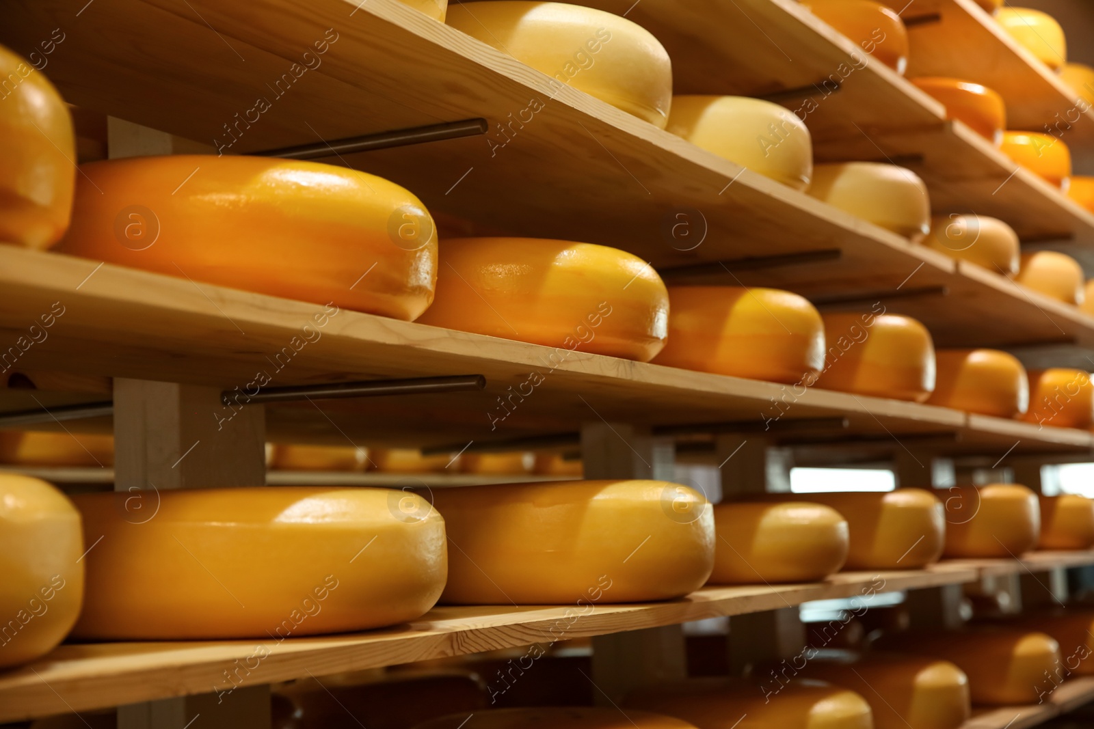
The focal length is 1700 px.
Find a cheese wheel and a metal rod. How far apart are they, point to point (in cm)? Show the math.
Cheese wheel: at (260, 229), depth ≈ 149.4 cm
Metal rod: at (358, 390), depth ≈ 178.6 cm
Difference in the image plane ≈ 15.6 cm
Depth difference = 178.6 − 149.4 = 29.2 cm
Straight-line distance = √(difference in the image plane² + depth difference²) = √(15.6² + 29.2²) = 33.1 cm
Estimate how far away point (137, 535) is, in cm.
150.6
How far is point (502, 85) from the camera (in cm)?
171.2
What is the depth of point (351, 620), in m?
1.511
